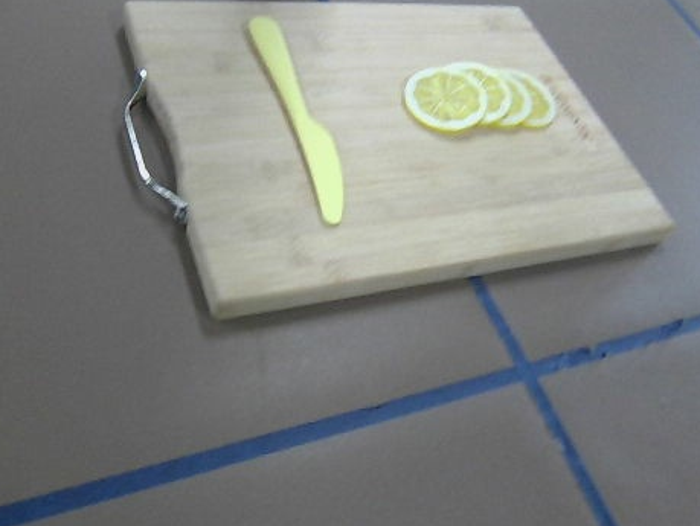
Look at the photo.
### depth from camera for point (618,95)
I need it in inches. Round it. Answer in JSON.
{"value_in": 24}

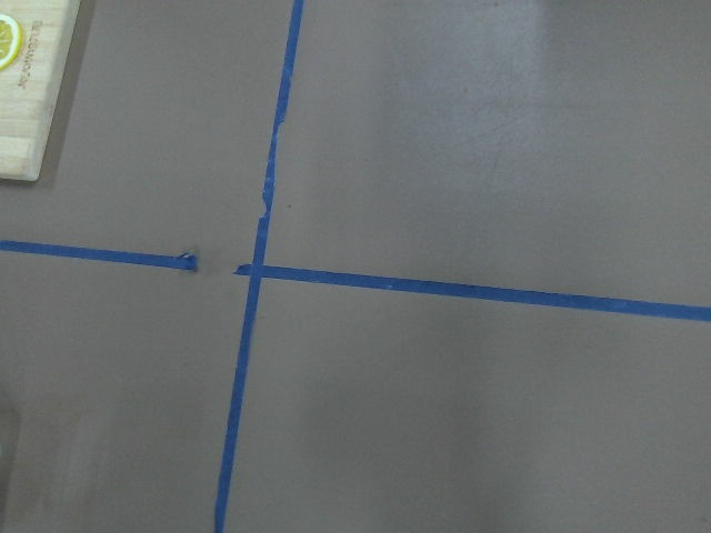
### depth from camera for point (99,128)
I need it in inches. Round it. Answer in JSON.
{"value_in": 19}

